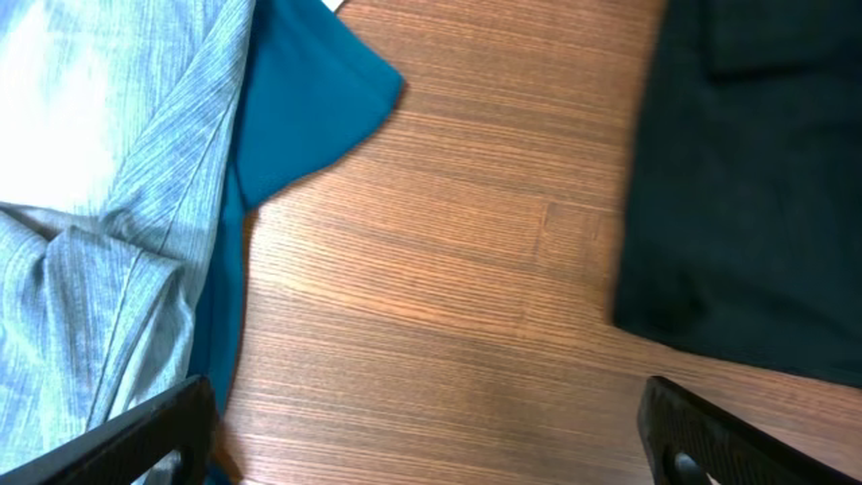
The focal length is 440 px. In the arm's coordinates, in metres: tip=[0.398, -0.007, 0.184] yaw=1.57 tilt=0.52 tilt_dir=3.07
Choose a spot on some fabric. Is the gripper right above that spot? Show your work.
Fabric: at (741, 284)
Spot straight below the gripper: (418, 312)
Gap right in the image ≈ 0.224 m
Gap up in the image ≈ 0.020 m
Image right, in the arm's axes = (cos(yaw), sin(yaw)) = (cos(1.57), sin(1.57)) = (0.001, 1.000)
Image up, in the arm's axes = (-sin(yaw), cos(yaw)) = (-1.000, 0.001)
Move = gap right · image right + gap up · image up = 0.224 · (0.001, 1.000) + 0.020 · (-1.000, 0.001) = (-0.020, 0.224) m
New position = tip + move = (0.398, -0.007) + (-0.020, 0.224) = (0.378, 0.217) m
Length of the move = √((-0.020)² + 0.224²) = 0.225 m
Lined up (within 0.02 m)? 0.225 ≥ 0.02, so no
